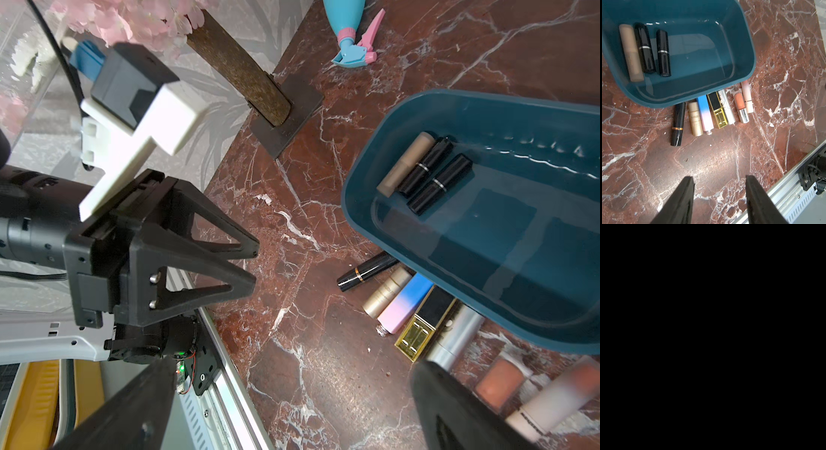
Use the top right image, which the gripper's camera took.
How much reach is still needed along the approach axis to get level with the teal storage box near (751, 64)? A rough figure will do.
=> Roughly 221 mm
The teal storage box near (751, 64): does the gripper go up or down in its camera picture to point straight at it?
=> Up
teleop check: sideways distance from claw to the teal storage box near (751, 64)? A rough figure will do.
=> 69 mm right
